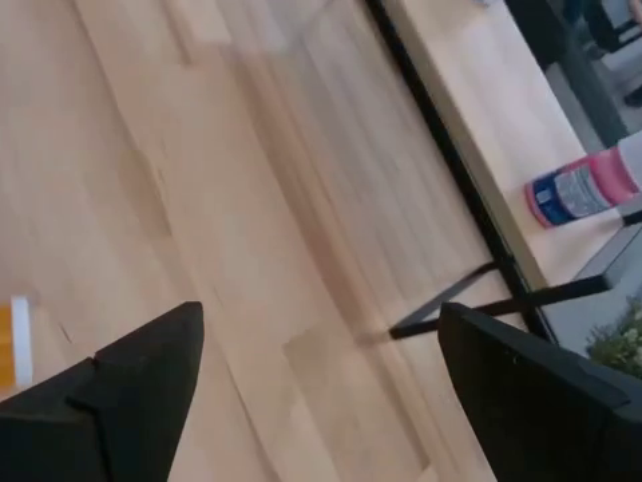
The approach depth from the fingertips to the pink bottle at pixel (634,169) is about 6.3 in.
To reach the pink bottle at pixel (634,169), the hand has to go right.
